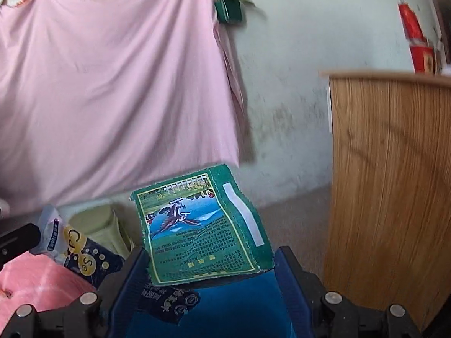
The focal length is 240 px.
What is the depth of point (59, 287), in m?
0.269
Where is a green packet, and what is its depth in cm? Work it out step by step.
Pixel: (203, 231)
Edges: (144, 242), (257, 214)
Apparent size = √((257 - 144)² + (242 - 214)²) = 116 px
Actual size ≈ 6.4 cm
Depth = focal length · actual size / apparent size = 240 · 6.4 / 116 = 13.2 cm
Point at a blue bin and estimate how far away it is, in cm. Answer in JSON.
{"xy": [239, 324], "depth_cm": 39.1}
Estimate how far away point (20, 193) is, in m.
0.887
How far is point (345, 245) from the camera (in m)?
0.513
